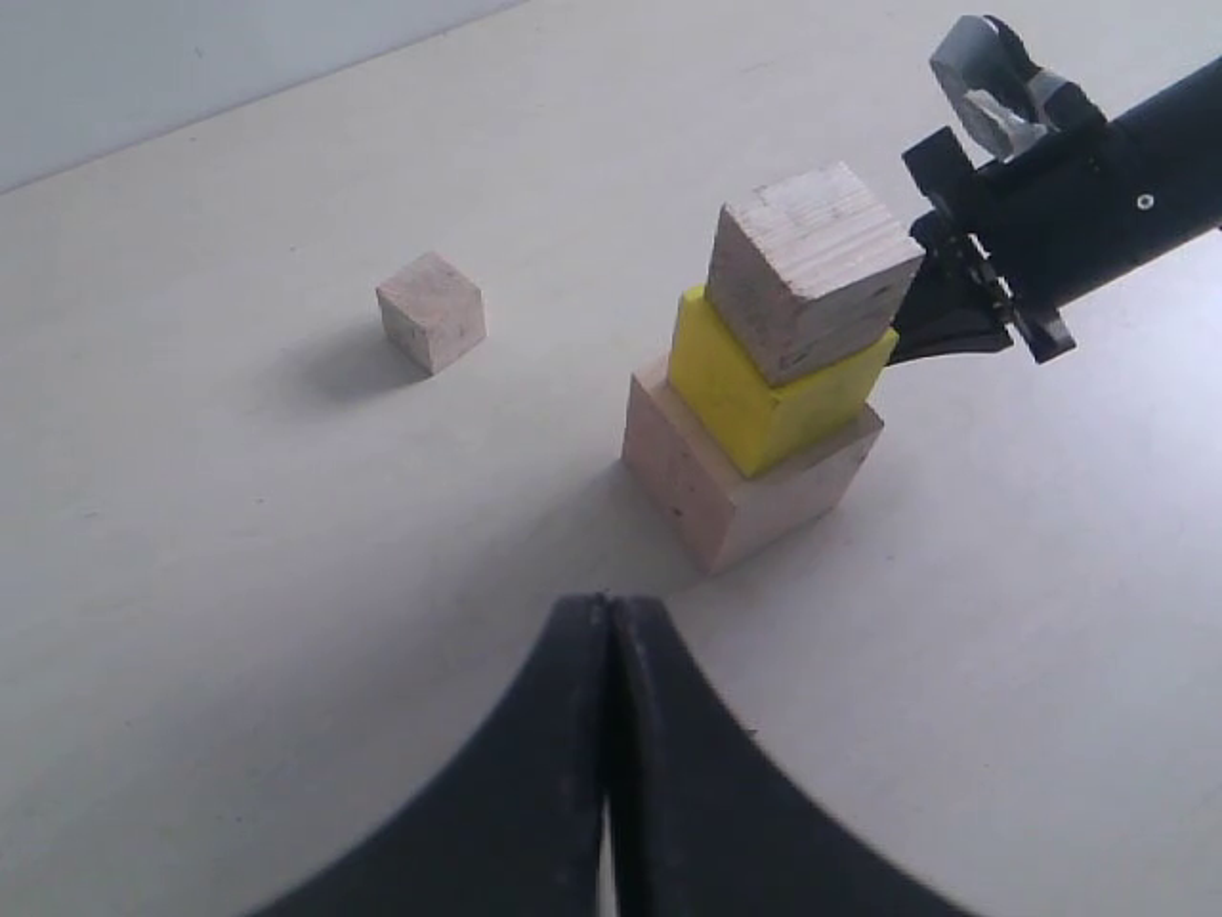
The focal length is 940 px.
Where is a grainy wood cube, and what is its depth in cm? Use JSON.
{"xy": [430, 304], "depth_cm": 47.6}
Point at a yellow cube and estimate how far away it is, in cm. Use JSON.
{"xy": [760, 425], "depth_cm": 35.9}
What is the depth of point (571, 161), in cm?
59.2
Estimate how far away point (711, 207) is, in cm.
57.8
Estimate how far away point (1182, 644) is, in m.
0.45
